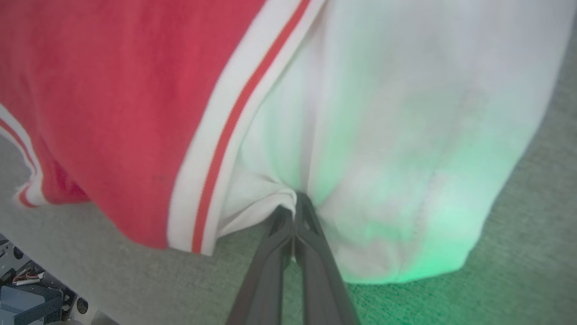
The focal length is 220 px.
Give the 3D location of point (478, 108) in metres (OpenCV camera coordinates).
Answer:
(0.063, -0.018, 0.071)

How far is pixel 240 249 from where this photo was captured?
0.097m

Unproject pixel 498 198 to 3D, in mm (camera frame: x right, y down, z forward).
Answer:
(74, 13, 75)

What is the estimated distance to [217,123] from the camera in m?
0.084

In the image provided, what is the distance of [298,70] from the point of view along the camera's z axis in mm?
82

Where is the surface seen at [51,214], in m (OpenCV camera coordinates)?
(-0.125, 0.028, 0.112)

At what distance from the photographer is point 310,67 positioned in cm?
8.1

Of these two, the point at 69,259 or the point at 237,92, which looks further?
the point at 69,259

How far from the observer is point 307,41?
0.259ft

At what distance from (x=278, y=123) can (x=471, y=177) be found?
7.1 cm

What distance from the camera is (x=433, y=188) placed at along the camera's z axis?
7.6cm

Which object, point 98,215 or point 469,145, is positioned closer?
point 469,145

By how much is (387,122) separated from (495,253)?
0.214 ft

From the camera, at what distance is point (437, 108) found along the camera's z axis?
0.076 m

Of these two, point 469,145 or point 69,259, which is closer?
point 469,145

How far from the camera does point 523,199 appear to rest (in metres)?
0.078

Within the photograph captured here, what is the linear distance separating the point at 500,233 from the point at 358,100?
0.073 meters

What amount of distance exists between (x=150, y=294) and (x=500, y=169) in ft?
0.511

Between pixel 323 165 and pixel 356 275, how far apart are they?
0.140 feet

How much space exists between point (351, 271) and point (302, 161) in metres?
0.045

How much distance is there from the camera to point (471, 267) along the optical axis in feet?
0.273
